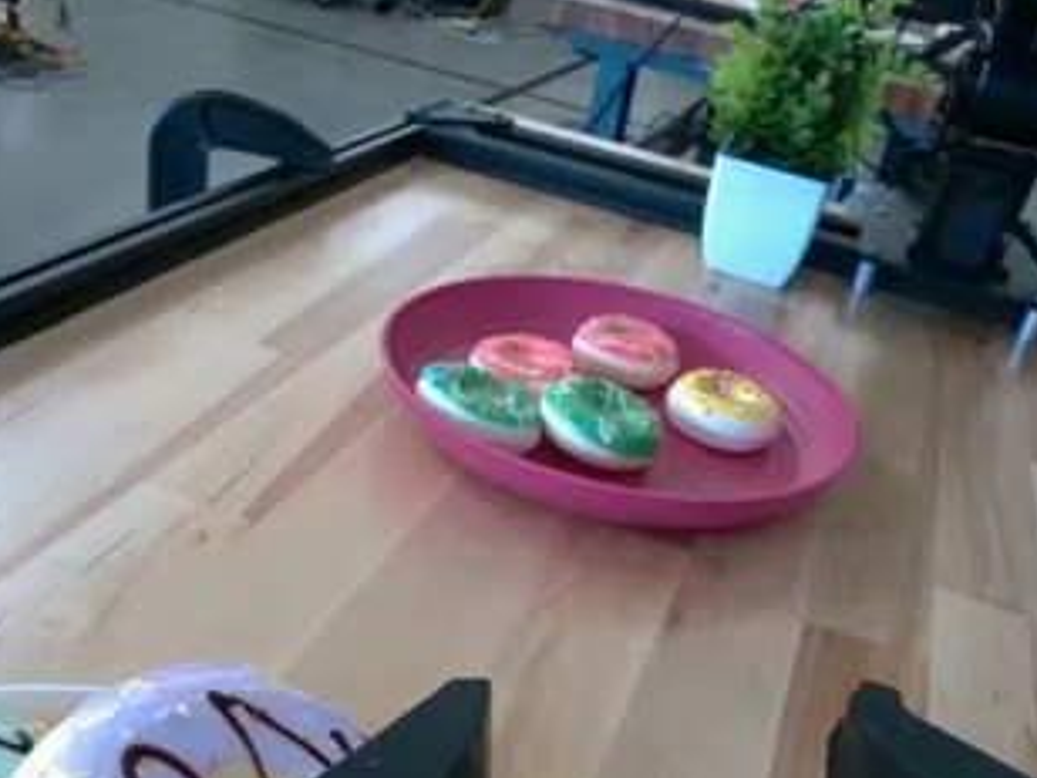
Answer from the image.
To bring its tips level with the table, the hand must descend 132 mm.
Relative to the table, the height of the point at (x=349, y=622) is 0 mm.
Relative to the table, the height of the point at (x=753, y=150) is 75 mm.
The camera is 205 mm above the table.
